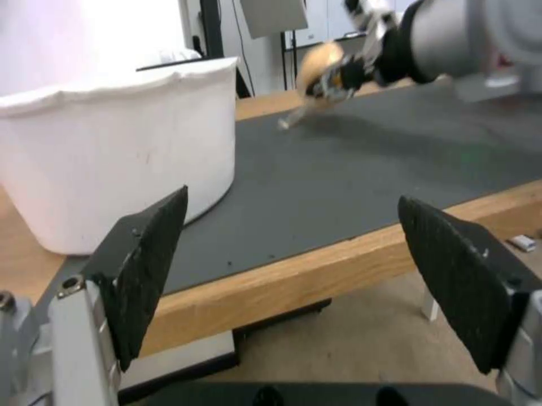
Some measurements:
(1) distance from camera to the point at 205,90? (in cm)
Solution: Its depth is about 21.5 cm.
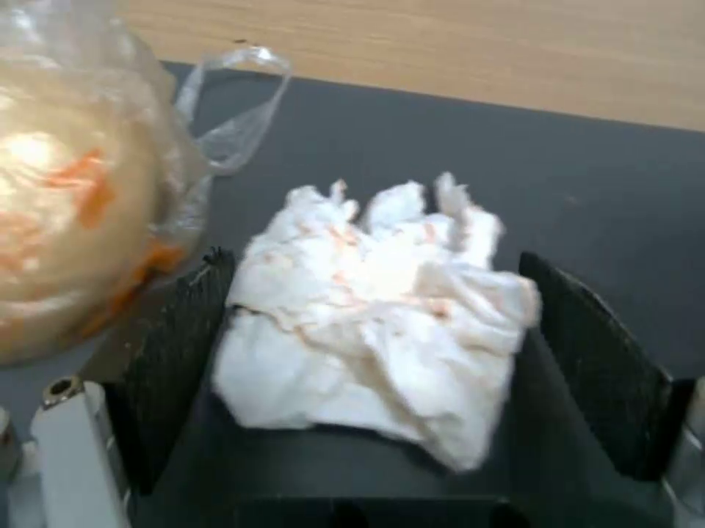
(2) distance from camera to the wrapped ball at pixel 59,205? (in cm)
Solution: Its depth is about 9.2 cm.
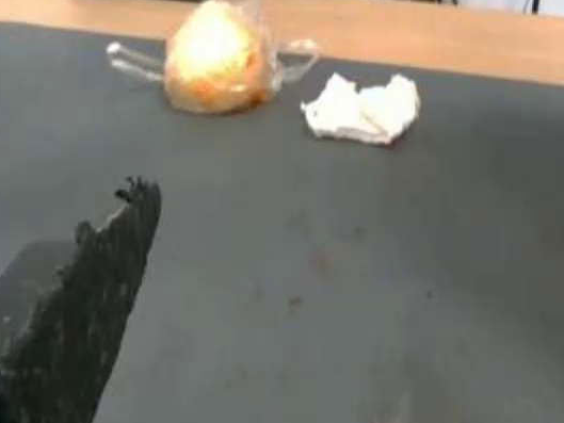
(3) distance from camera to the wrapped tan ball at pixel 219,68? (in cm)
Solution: Its depth is about 39.9 cm.
